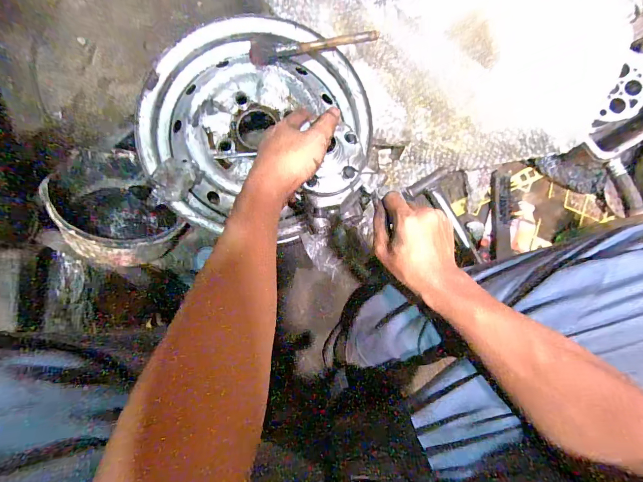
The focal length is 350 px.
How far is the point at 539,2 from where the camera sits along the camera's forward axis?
651 millimetres

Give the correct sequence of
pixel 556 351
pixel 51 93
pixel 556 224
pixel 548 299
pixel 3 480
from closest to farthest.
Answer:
pixel 3 480 < pixel 556 351 < pixel 548 299 < pixel 51 93 < pixel 556 224

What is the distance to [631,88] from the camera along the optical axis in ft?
2.014

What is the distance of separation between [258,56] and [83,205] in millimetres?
361

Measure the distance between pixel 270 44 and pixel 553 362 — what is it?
21.74 inches

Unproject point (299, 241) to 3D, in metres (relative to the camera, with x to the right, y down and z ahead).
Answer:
(-0.043, 0.000, 0.669)

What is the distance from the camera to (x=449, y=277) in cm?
37.2

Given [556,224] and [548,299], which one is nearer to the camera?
[548,299]

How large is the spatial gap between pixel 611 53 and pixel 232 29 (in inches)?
24.92

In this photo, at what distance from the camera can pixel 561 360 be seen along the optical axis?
305 mm

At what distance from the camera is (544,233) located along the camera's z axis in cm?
72.2

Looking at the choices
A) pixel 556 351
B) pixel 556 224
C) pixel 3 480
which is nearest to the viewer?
pixel 3 480

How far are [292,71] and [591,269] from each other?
1.580 feet

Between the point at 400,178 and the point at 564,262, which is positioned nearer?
the point at 564,262

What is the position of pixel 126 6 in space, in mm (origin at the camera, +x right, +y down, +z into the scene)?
(-393, -474, 698)

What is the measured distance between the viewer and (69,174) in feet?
1.779

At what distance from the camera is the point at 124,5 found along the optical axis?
69.8cm

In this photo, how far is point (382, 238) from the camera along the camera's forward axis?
397mm

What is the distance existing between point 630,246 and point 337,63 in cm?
46.1

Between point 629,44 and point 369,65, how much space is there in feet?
1.425

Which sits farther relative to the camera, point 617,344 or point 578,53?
point 578,53

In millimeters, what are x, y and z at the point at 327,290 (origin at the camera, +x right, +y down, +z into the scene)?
(11, 95, 660)

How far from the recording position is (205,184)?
54.0 centimetres
